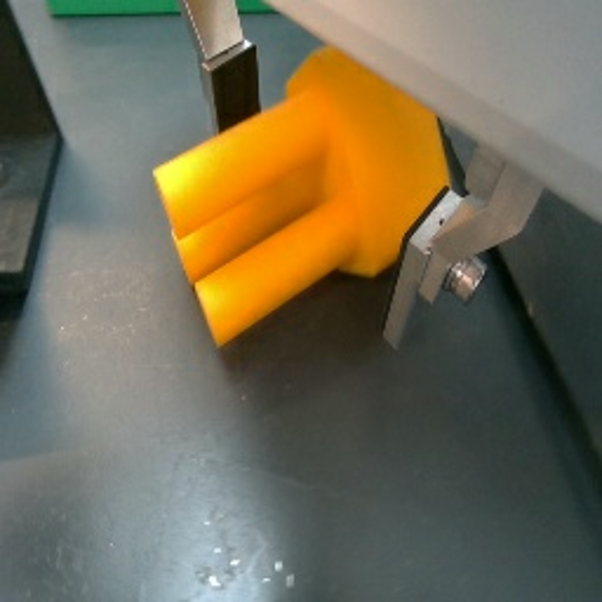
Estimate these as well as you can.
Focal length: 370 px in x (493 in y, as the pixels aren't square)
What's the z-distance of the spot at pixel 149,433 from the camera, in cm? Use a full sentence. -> The range from the camera to the spot at pixel 149,433 is 12.8 centimetres.
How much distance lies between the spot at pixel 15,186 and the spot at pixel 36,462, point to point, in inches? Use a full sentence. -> The straight-line distance between the spot at pixel 15,186 and the spot at pixel 36,462 is 4.0 inches.
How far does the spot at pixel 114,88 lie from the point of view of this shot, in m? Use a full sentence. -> The camera sees the spot at pixel 114,88 at a depth of 0.219 metres.
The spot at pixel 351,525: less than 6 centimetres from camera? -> No
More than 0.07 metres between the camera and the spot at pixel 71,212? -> Yes
